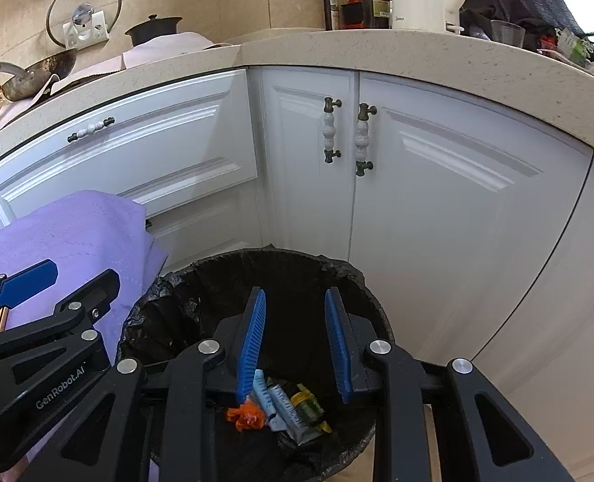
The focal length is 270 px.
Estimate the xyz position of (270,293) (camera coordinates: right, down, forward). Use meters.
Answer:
(-0.033, 0.067, 0.341)

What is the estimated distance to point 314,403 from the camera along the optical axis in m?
0.316

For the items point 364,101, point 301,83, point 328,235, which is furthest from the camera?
point 328,235

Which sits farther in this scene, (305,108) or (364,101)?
(305,108)

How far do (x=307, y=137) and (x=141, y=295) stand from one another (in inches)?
16.55

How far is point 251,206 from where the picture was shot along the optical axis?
0.842 metres

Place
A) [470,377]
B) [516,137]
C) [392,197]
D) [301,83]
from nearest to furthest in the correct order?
[470,377] → [516,137] → [392,197] → [301,83]

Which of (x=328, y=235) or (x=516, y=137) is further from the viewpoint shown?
(x=328, y=235)

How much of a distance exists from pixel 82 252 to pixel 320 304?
0.273m

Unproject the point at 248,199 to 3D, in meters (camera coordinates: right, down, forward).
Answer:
(-0.149, -0.127, 0.818)

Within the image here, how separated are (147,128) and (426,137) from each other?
55.3 cm

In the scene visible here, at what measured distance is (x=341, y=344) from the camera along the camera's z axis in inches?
3.26

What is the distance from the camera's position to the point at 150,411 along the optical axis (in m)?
0.061

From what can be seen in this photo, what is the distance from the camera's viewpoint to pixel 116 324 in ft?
0.722

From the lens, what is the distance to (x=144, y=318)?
0.848 ft

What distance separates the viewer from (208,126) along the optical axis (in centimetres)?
58.7

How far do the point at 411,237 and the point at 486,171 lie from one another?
17.1 cm

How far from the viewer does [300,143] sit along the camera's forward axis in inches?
21.88

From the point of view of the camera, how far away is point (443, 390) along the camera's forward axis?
0.207 feet

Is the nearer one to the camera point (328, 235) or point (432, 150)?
point (432, 150)

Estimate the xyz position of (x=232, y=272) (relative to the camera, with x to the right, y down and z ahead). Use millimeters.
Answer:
(-79, 39, 328)

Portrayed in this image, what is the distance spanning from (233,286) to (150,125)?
43.5 cm

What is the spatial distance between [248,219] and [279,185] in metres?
0.199
